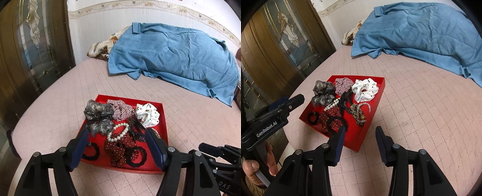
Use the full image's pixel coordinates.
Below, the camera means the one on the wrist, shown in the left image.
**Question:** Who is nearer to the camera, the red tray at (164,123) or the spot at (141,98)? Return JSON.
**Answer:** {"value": "red tray at (164,123)"}

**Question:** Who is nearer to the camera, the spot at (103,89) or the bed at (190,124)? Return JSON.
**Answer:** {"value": "bed at (190,124)"}

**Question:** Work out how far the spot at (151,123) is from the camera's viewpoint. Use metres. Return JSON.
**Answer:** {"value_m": 0.280}

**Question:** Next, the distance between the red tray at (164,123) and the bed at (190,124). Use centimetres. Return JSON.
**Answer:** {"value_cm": 13.8}

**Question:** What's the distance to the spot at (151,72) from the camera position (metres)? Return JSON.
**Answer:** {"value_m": 0.579}

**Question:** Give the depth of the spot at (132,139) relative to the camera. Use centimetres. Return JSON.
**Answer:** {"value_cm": 24.2}

